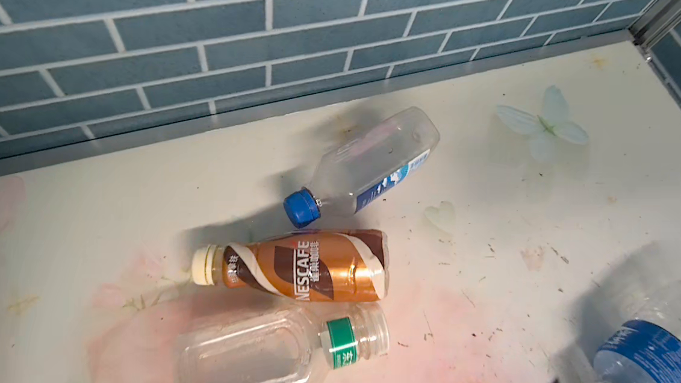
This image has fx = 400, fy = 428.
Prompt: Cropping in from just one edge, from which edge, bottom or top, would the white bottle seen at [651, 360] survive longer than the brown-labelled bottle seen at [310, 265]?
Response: top

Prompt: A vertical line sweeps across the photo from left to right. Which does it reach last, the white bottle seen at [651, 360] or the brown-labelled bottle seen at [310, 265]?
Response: the white bottle

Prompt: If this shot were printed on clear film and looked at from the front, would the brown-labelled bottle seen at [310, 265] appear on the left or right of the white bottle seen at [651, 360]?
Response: left

